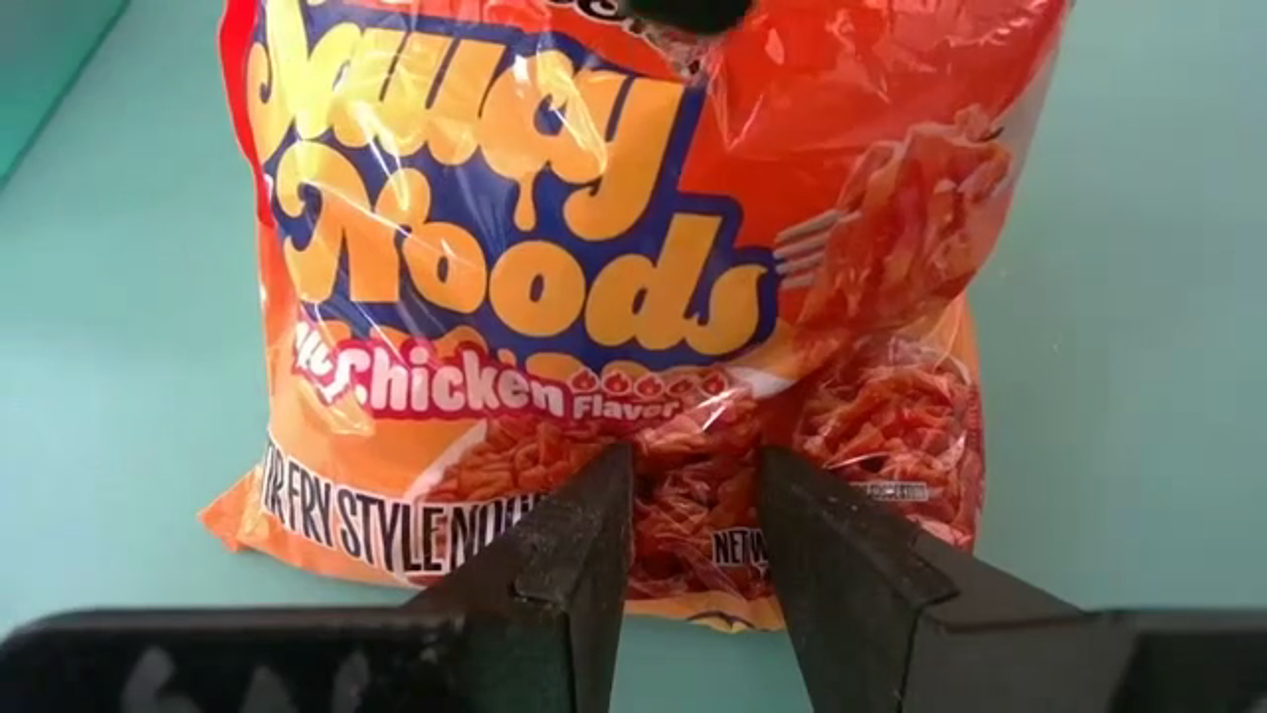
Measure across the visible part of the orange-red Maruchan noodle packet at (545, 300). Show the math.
Real size ≈ 12.2 cm
Edges: (262, 290), (966, 316)
Apparent size = √((966 - 262)² + (316 - 290)²) = 704 px
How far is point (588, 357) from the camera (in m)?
0.095
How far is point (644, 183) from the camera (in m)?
0.085
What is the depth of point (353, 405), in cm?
10.3
